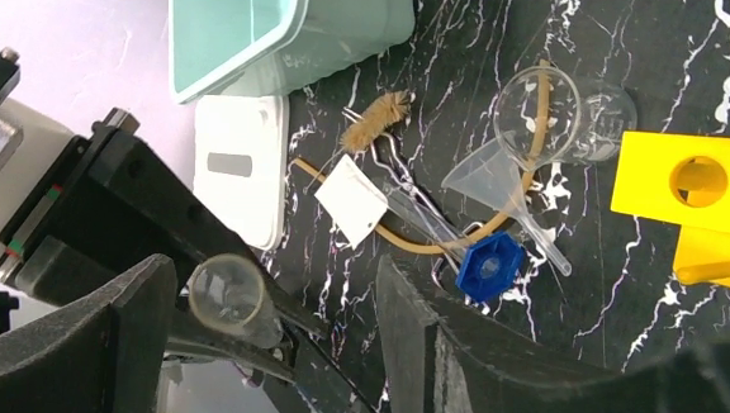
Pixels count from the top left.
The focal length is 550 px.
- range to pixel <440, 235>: 48.1 centimetres
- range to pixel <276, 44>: 42.9 centimetres
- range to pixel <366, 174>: 56.7 centimetres
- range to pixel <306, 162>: 65.5 centimetres
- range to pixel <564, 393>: 4.7 centimetres
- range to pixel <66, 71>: 76.3 centimetres
